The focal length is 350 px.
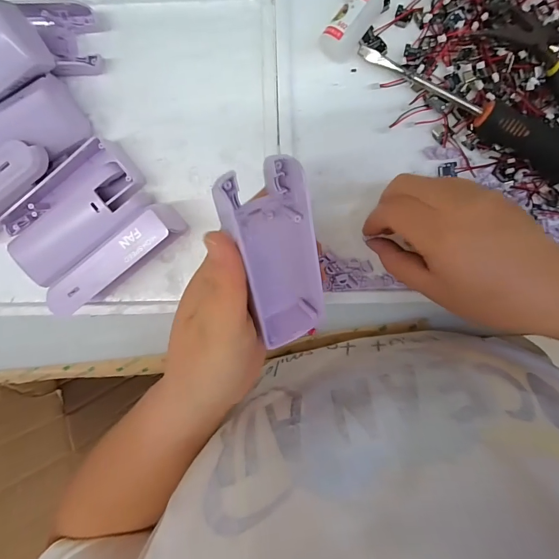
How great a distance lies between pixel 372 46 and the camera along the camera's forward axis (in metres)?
0.241

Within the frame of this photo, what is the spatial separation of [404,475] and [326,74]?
0.263m

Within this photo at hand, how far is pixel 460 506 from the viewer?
0.170 meters

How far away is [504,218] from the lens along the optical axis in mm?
205

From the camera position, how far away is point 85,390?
0.494 metres

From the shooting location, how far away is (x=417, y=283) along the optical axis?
226mm

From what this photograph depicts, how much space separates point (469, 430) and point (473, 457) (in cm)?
1.2

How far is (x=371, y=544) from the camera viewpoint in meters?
0.171

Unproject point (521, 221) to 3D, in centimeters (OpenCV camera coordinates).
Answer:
(14.5, -3.7, 20.8)

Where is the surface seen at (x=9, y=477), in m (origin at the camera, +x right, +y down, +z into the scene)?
(-0.298, 0.212, 0.403)

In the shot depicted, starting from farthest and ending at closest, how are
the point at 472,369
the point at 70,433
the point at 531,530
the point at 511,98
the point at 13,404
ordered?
the point at 70,433, the point at 13,404, the point at 511,98, the point at 472,369, the point at 531,530

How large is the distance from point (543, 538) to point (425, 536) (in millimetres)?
45

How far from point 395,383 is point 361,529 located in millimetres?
72

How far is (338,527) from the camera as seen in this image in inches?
6.90

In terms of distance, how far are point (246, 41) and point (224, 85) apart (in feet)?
0.117

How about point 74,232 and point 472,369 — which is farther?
point 74,232

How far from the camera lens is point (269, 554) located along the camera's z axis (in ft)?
0.570

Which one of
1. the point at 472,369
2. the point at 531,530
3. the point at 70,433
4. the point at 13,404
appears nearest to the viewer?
the point at 531,530

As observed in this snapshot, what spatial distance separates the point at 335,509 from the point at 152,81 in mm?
299

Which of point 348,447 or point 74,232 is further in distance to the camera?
point 74,232

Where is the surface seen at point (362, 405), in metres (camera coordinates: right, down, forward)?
(0.046, 0.068, 0.206)

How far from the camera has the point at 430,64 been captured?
24.2 cm

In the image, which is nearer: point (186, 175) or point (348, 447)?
point (348, 447)
